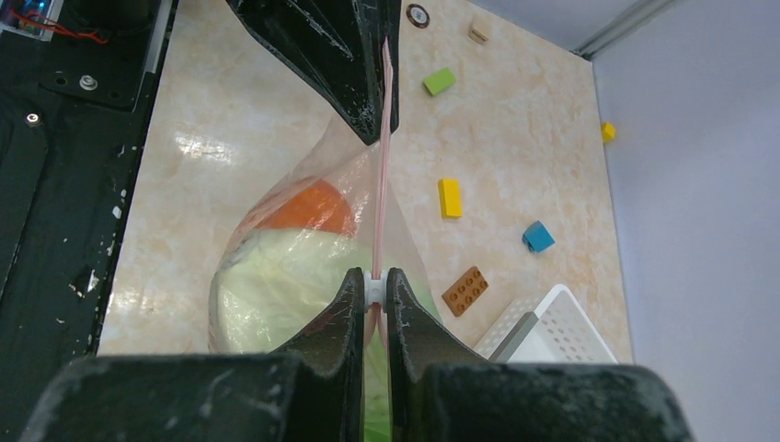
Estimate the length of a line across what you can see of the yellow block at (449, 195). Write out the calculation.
Real size ≈ 5.0 cm
Edge pixels: (447, 179), (452, 216)
Size in pixels = sqrt((452 - 447)^2 + (216 - 179)^2) = 37 px
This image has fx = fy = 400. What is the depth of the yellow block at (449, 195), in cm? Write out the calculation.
Depth = focal length * real size / size in pixels = 400 * 5.0 / 37 = 54.1 cm
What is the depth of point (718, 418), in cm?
54.5
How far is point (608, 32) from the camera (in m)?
0.774
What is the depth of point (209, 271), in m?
0.375
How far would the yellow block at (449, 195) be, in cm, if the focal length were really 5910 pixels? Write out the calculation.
Depth = focal length * real size / size in pixels = 5910 * 5.0 / 37 = 798.6 cm
